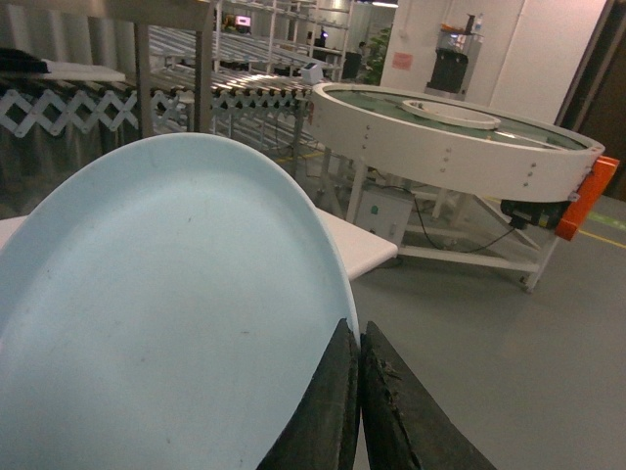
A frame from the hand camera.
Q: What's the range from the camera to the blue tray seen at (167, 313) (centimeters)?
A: about 14.7 cm
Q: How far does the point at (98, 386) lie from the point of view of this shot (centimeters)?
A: about 14.8 cm
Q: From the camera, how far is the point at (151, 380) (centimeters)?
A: about 14.0 cm
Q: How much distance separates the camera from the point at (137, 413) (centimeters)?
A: about 13.7 cm
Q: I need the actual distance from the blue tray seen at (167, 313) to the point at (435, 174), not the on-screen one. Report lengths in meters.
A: about 1.716 m
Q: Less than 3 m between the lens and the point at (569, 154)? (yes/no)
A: yes
